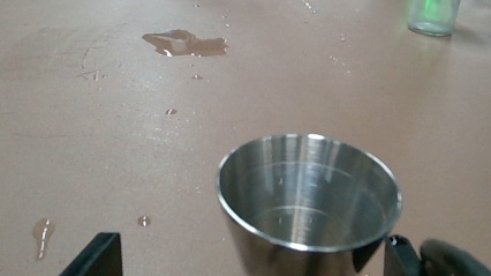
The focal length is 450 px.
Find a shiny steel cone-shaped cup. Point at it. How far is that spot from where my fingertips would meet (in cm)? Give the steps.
Where the fingertips would meet: at (253, 258), depth ≈ 16.4 cm
Shiny steel cone-shaped cup: at (309, 202), depth ≈ 14.9 cm
Forward = object depth - fingertip depth = 14.9 - 16.4 = -1.5 cm
Right of the fingertips ≈ 2.0 cm
Down from the fingertips ≈ -2.4 cm
Total distance = sqrt(forward^2 + right^2 + down^2) = sqrt((-1.5)^2 + 2.0^2 + (-2.4)^2) = 3.5 cm
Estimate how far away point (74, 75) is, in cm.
44.7
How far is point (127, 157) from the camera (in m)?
0.323
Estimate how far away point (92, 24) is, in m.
0.602
